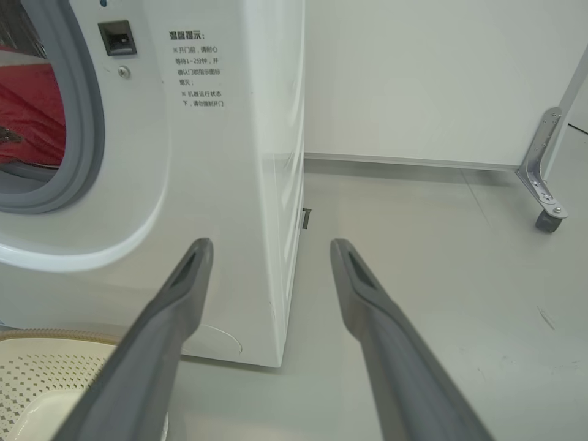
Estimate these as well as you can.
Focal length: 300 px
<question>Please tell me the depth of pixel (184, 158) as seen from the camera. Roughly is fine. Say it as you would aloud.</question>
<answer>Twenty-two centimetres.</answer>
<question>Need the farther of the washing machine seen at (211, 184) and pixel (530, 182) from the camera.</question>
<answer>Pixel (530, 182).</answer>
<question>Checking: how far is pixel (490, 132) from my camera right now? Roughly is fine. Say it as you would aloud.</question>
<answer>Seventy-five centimetres.</answer>
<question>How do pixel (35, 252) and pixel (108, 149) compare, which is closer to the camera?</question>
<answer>Pixel (108, 149).</answer>
